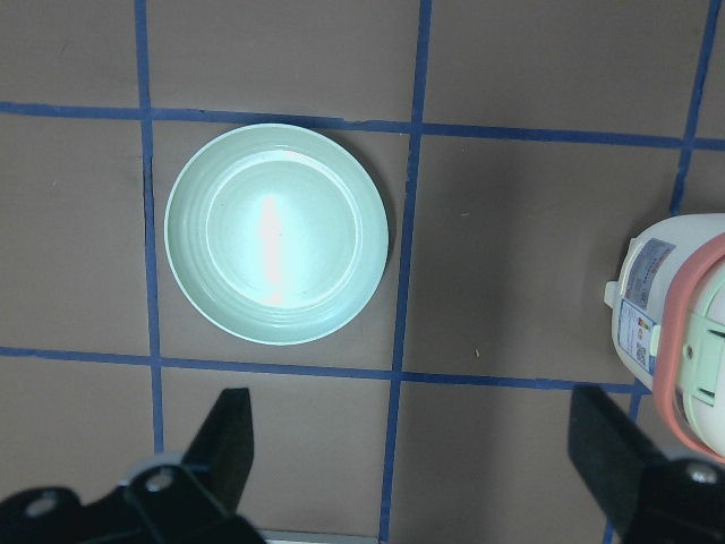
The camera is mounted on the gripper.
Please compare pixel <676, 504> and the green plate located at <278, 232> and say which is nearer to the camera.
Pixel <676, 504>.

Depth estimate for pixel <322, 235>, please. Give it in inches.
19.2 inches.

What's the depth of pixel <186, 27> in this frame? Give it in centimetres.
46.0 centimetres.

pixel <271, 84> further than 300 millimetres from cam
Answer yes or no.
Yes.

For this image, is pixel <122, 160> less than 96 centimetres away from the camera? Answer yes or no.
Yes.

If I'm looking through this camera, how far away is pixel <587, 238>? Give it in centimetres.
48.5 centimetres.

